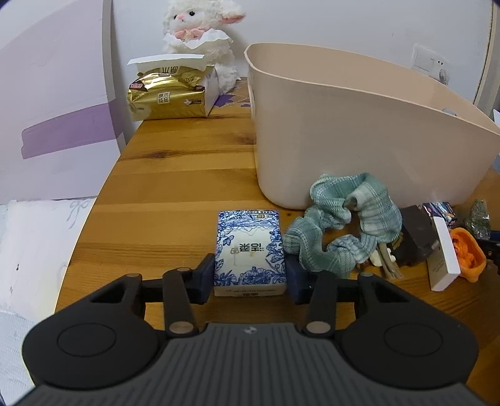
1. xyz of the gold packet relative to the camera, in centimetres, axes x right, y down, z forward.
(-12.3, -17.5, 32.1)
2. Tell me the x, y and z of the blue-and-white floral tissue pack as seen from the camera, in centimetres, with x right, y down, z forward.
(-0.2, 3.0, 15.0)
3. With the camera at the origin and axes x right, y down, z forward, what are the coordinates of the white plush lamb in centimetres?
(-10.8, -33.3, 32.9)
